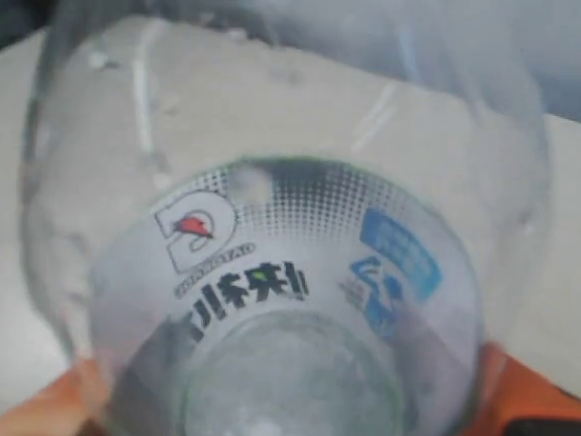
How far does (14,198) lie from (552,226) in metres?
0.576

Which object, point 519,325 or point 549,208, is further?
point 549,208

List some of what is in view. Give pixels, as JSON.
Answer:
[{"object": "water bottle", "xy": [287, 246]}]

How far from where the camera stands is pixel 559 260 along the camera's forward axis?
1.520 ft

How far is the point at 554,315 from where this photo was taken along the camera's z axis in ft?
1.394

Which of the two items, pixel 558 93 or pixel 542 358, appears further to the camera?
pixel 558 93

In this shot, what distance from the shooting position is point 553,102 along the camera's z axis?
2.076 feet

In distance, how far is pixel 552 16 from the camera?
1.861ft

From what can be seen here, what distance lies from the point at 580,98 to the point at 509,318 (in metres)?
0.340

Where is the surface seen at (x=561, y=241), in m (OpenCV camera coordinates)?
(0.256, 0.022, 0.479)

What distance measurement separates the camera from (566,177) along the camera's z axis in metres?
0.540

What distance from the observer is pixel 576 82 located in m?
0.601

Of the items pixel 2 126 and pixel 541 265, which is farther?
pixel 2 126

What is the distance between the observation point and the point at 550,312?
1.402 feet

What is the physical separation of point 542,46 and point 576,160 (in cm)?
14.7

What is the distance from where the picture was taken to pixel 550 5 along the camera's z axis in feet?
1.842

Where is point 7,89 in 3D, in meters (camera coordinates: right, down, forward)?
(-0.423, -0.193, 0.743)

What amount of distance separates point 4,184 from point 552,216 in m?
0.601
